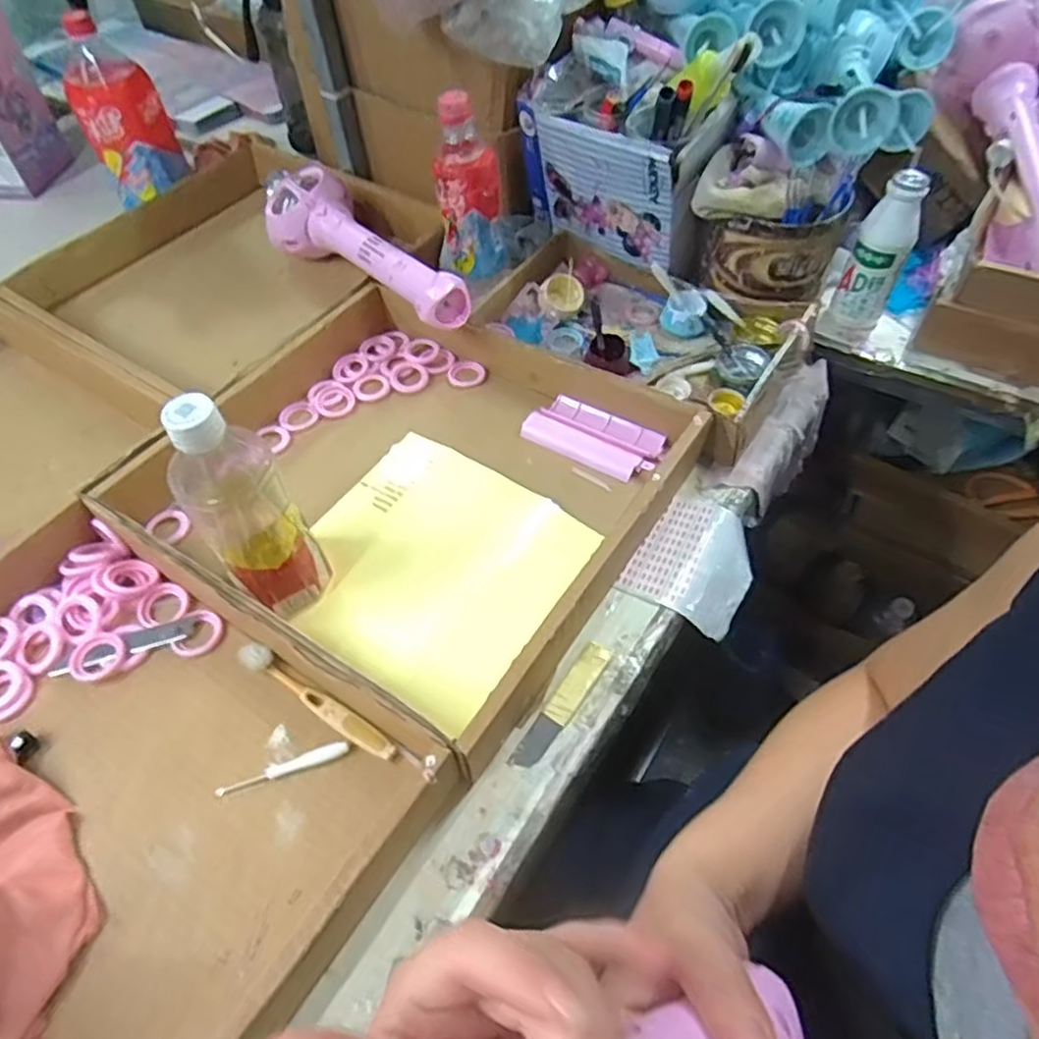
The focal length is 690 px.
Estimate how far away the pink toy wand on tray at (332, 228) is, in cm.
73.4
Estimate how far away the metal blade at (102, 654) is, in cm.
50.2
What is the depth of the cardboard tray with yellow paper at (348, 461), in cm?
56.8
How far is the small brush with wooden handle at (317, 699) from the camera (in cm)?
46.9
